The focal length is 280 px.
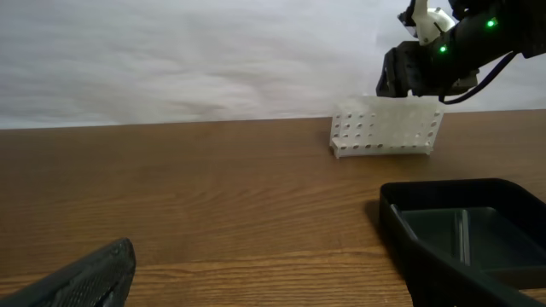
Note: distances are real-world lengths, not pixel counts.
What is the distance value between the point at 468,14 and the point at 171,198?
16.39 inches

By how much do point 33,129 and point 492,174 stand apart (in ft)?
2.931

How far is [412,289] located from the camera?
0.294 feet

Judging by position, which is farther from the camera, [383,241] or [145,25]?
[145,25]

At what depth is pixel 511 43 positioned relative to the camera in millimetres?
254

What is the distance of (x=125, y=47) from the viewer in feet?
1.746

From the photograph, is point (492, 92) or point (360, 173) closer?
point (360, 173)

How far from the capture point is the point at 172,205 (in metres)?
0.380

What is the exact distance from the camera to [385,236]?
1.081 feet

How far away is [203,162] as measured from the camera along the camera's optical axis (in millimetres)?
478

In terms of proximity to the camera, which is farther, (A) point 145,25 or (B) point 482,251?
(A) point 145,25

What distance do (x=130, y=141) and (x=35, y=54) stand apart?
239mm

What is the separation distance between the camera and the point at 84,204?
0.383 meters

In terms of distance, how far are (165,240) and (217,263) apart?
0.074 meters

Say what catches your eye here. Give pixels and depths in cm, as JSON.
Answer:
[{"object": "tray", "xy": [426, 192], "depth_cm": 35.4}]

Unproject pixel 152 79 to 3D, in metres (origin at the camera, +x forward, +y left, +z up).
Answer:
(0.569, 0.237, 0.154)

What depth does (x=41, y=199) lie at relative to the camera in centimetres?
39.1

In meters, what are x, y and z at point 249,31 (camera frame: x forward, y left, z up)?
(0.540, 0.034, 0.239)
